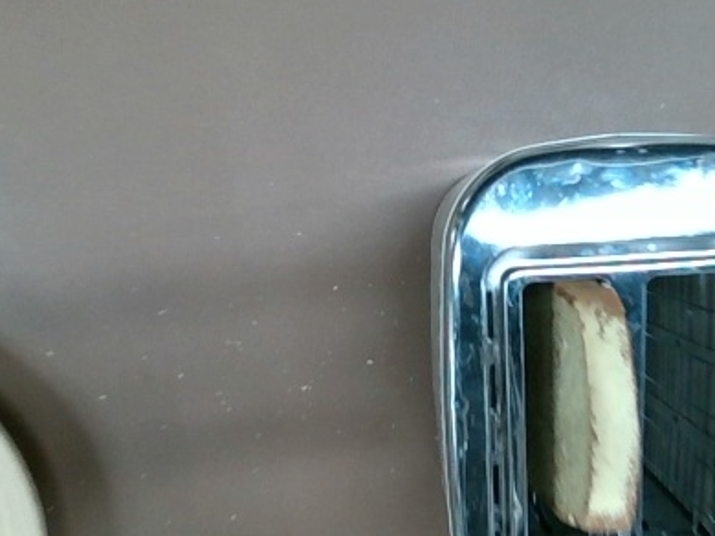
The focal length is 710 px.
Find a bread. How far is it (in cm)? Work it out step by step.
Location: (578, 347)
Edges: (578, 281), (587, 530)
Apparent span = √((587 - 578)² + (530 - 281)²) = 249 px
True span ≈ 10.2 cm
Depth = focal length × true span / apparent span = 710 × 10.2 / 249 = 29.1 cm
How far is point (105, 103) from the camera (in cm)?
44.9
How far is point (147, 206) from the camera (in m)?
0.462
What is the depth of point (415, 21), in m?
0.439
